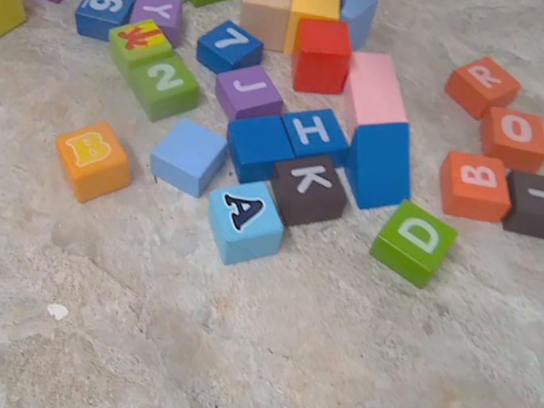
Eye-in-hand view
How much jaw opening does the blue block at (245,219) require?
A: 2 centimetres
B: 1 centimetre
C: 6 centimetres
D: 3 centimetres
D: 3 centimetres

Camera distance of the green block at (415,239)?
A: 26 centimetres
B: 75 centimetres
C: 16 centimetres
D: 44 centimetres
A: 26 centimetres

